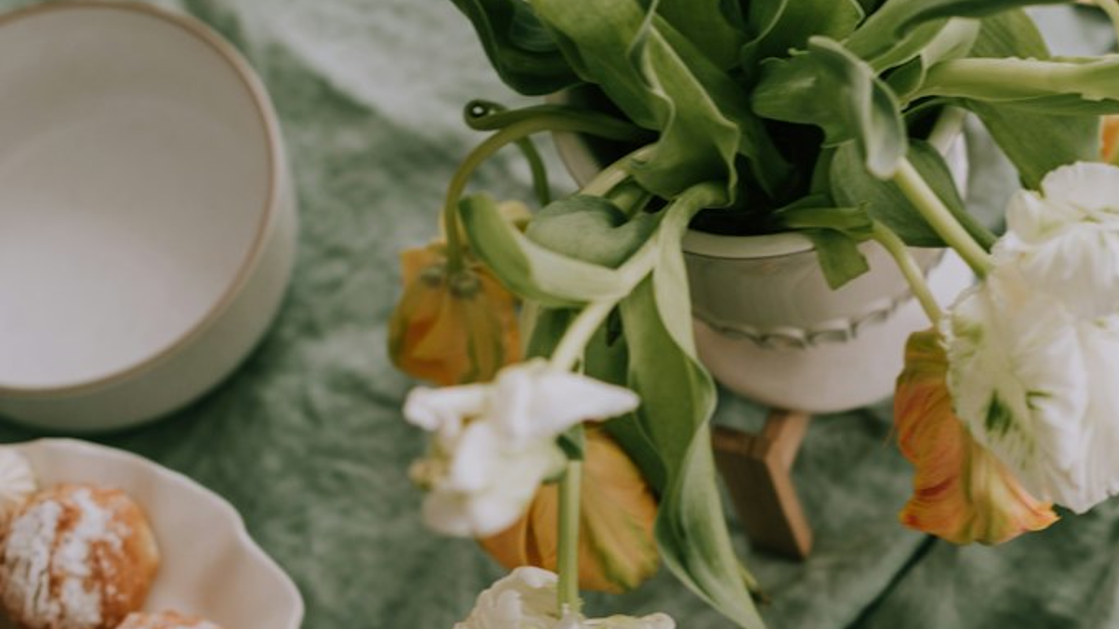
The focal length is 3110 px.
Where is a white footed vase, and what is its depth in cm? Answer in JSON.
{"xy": [802, 311], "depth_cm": 84.6}
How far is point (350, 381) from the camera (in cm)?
105.1
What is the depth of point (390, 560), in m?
1.028
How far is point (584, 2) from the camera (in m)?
0.715
